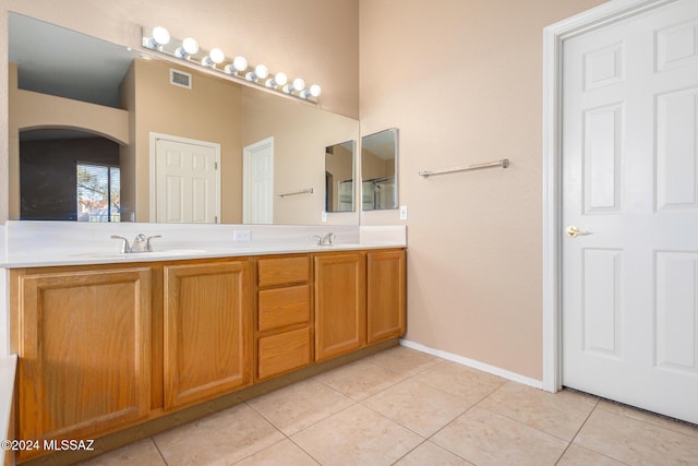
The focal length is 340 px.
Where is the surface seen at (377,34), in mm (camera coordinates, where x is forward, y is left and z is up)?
(2865, -247, 1694)

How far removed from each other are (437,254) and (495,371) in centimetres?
83

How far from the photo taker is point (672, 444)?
1423 millimetres

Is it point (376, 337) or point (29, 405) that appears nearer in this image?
point (29, 405)

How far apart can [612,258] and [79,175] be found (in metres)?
2.79

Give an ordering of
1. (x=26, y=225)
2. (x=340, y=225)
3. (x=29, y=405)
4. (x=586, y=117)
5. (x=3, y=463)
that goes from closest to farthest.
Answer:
(x=3, y=463) → (x=29, y=405) → (x=26, y=225) → (x=586, y=117) → (x=340, y=225)

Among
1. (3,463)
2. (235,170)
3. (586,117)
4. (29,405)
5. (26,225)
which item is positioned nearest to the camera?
(3,463)

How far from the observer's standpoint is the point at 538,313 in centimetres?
195

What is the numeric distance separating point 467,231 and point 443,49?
1.31m

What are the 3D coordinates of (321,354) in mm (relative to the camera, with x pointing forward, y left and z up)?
(2080, 172, -750)

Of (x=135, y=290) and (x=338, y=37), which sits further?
(x=338, y=37)

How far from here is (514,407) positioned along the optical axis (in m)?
1.74

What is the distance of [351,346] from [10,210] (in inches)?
75.5

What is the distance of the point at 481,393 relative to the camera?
74.9 inches

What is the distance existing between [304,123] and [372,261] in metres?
1.23

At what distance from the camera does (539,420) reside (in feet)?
5.32

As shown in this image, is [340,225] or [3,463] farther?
[340,225]

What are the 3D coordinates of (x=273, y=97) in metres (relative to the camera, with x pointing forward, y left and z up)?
(2.46, 0.56, 0.99)

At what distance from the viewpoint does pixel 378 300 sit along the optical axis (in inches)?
96.7

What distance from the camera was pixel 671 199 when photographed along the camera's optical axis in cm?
160

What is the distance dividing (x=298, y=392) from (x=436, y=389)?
0.81 metres

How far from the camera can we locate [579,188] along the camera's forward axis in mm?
1867

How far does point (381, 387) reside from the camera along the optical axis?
1.98 m
